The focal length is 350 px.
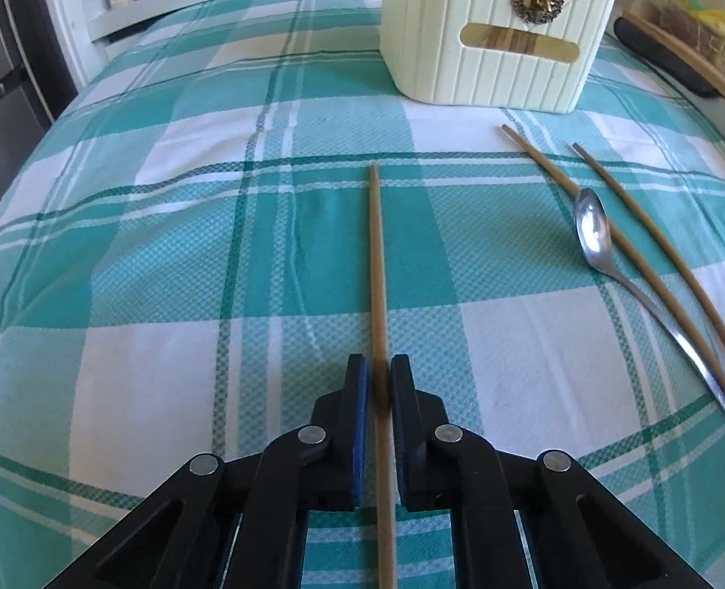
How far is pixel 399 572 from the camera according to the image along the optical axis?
9.2 centimetres

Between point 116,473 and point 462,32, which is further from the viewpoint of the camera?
point 462,32

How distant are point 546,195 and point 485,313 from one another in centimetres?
9.2

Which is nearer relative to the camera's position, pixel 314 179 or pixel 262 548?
pixel 262 548

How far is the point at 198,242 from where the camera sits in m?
0.159

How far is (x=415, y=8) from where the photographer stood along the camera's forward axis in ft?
0.536

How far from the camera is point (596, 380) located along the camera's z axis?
0.407 feet

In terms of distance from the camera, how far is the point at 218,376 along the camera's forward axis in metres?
0.127

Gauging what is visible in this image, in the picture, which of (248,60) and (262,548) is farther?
(248,60)

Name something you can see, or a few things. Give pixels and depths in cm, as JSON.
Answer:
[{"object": "teal-and-white checked cloth", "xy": [178, 253], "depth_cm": 15.5}, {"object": "metal spoon", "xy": [595, 237], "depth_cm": 14.7}, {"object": "single chopstick", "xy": [377, 263], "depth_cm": 15.2}, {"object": "cream utensil holder", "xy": [497, 30], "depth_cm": 16.7}]

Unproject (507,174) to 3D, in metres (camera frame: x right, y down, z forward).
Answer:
(0.085, -0.070, 0.185)

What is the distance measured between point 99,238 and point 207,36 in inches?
13.42

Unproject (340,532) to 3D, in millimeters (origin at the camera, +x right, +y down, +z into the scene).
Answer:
(-8, 81, 100)

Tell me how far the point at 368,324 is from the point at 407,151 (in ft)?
0.367

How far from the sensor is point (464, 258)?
155mm

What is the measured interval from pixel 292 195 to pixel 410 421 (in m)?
0.131

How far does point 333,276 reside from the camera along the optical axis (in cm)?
15.0

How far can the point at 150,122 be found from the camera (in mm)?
218
